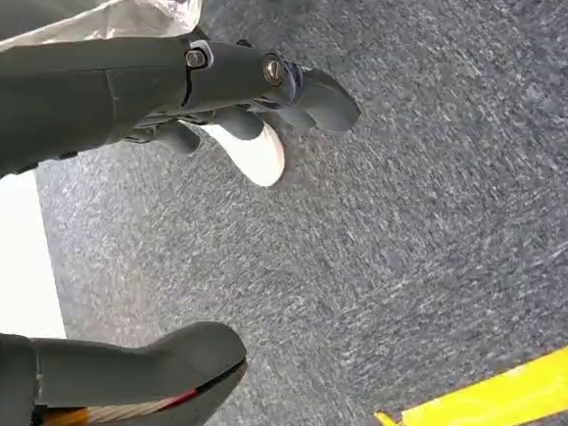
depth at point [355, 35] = 29.7 inches
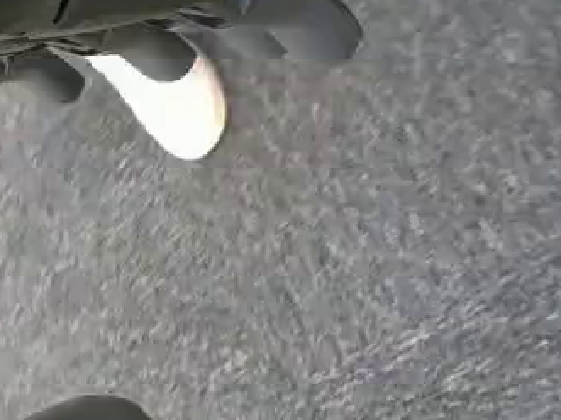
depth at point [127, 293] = 35.0 inches
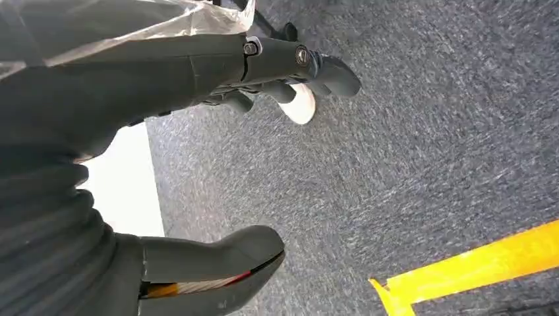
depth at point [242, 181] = 41.0 inches
